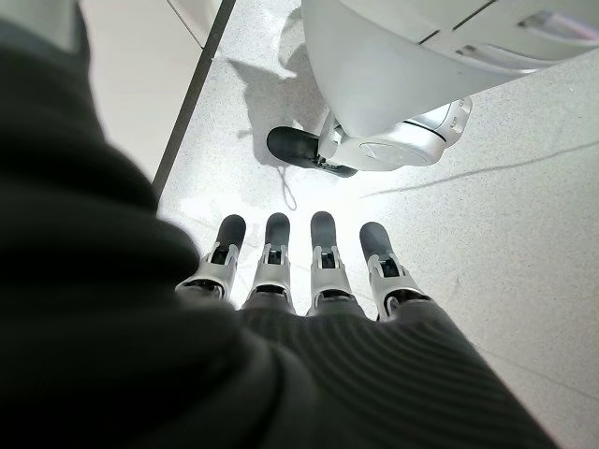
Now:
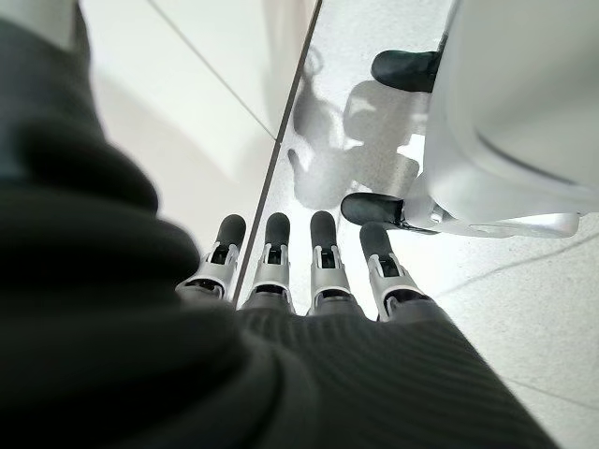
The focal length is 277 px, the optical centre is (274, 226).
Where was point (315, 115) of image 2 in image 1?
[253, 33]
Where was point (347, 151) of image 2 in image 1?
[281, 81]
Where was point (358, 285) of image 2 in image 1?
hidden
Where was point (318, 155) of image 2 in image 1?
[252, 82]
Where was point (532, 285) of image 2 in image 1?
[416, 231]
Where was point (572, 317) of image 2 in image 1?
[442, 260]
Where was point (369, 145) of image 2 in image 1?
[303, 79]
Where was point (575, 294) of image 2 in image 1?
[448, 241]
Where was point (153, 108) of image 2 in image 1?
out of view
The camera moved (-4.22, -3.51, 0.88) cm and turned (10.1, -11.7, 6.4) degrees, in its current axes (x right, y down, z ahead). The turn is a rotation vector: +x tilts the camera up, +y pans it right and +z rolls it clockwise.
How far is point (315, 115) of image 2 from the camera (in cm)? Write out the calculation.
Same point in image 1: (253, 33)
Lens distortion: small
With the camera's turn undone = (253, 33) rotated by (-10.1, 11.7, -6.4) degrees = (292, 99)
Shift in x = 292 − 315 = -23 px
Pixels from centre = 292 − 274 = 18 px
Depth = (focal length × move right − pixels from centre × move ahead) ÷ shift = (277 × (-4.22) − 18 × 0.88) ÷ (-23) = (-1168.94 − 15.84) ÷ (-23) = -1184.78 ÷ (-23) = 51.5 cm
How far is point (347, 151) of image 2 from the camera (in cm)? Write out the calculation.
Same point in image 1: (281, 81)
Lens distortion: small
With the camera's turn undone = (281, 81) rotated by (-10.1, 11.7, -6.4) degrees = (323, 133)
Shift in x = 323 − 347 = -24 px
Pixels from centre = 323 − 274 = 49 px
Depth = (focal length × move right − pixels from centre × move ahead) ÷ shift = (277 × (-4.22) − 49 × 0.88) ÷ (-24) = (-1168.94 − 43.12) ÷ (-24) = -1212.06 ÷ (-24) = 50.5 cm
